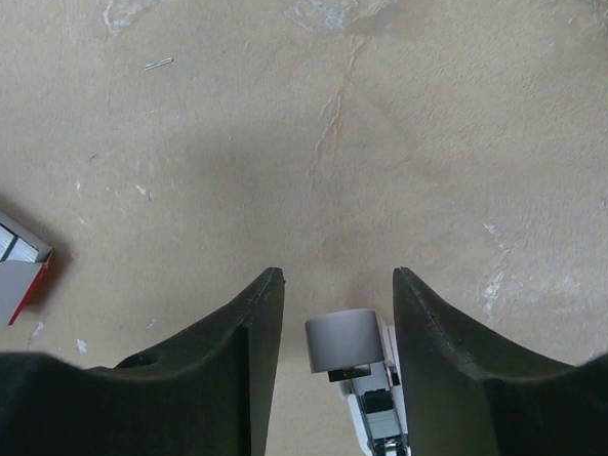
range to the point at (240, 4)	18 cm.
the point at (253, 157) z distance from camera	19 cm.
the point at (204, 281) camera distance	20 cm.
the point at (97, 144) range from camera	20 cm.
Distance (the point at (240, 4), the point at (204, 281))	12 cm.
